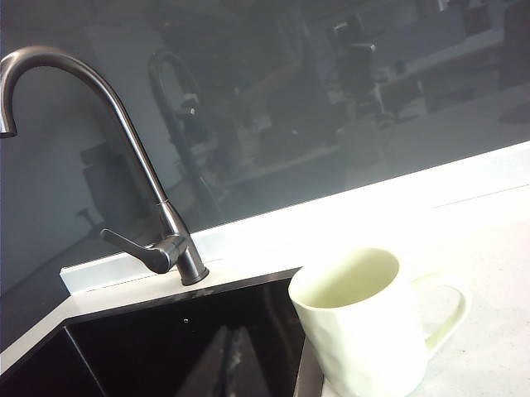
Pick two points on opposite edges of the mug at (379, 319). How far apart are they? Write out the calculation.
True size ~ 11.9 cm
Edges: (313, 348), (465, 284)
Size in the image = sqrt((465 - 313)**2 + (348 - 284)**2) = 165 px
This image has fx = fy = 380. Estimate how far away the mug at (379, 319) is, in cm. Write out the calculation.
Distance from the camera = focal length * true size / size in the image = 380 * 11.9 / 165 = 27.4 cm
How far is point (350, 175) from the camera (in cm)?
59.6
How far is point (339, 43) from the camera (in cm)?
53.8
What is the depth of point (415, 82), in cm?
53.4
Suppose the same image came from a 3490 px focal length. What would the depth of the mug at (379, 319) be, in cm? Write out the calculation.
Distance from the camera = focal length * true size / size in the image = 3490 * 11.9 / 165 = 251.7 cm
